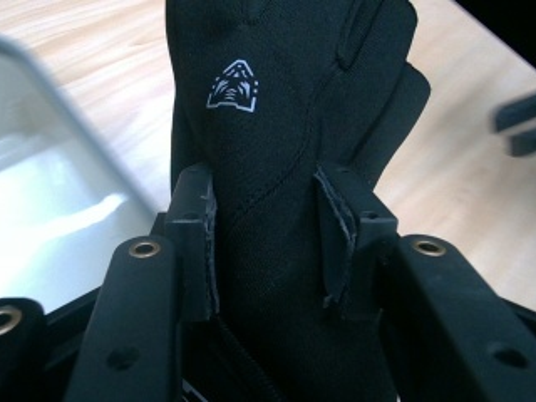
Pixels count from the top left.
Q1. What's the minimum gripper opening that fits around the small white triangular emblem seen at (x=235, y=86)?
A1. 1.2 cm

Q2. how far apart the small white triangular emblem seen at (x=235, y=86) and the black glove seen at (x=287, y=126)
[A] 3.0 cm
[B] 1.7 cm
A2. [B] 1.7 cm

